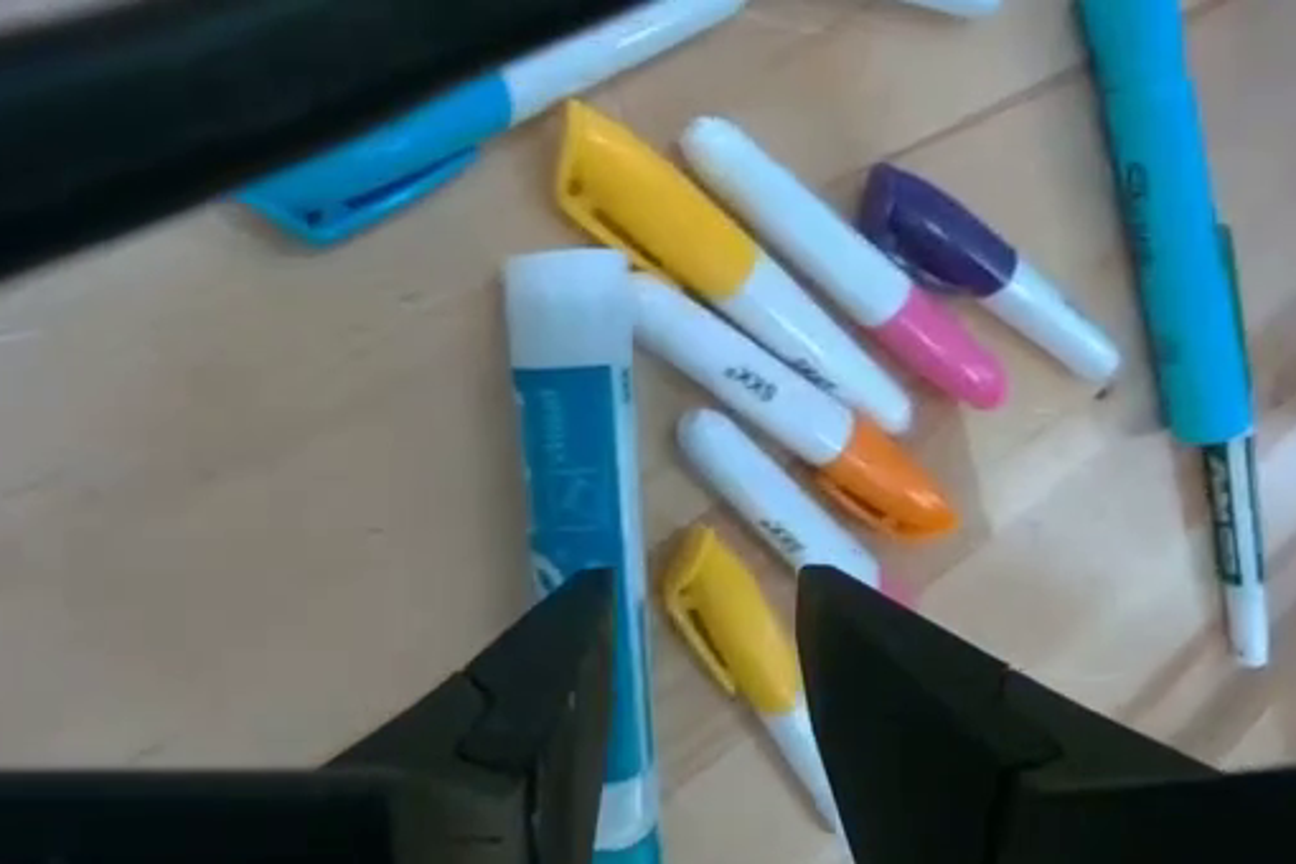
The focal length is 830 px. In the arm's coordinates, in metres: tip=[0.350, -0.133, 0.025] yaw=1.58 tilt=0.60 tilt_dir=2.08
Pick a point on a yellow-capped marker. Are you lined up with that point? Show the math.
Yellow-capped marker: pixel (730, 618)
Where the gripper would land if lowered straight down: (592, 564)
Error right in the image ≈ 0.024 m
Error up in the image ≈ -0.011 m
Image right, in the arm's axes = (cos(yaw), sin(yaw)) = (cos(1.58), sin(1.58)) = (-0.009, 1.000)
Image up, in the arm's axes = (-sin(yaw), cos(yaw)) = (-1.000, -0.009)
Move = error right × image right + error up × image up = 0.024 × (-0.009, 1.000) + (-0.011) × (-1.000, -0.009) = (0.011, 0.024) m
Target = tip + move = (0.350, -0.133) + (0.011, 0.024) = (0.361, -0.109) m
Length of the move = √(0.011² + 0.024²) = 0.026 m
Lined up (within 0.02 m)? 0.026 ≥ 0.02, so no
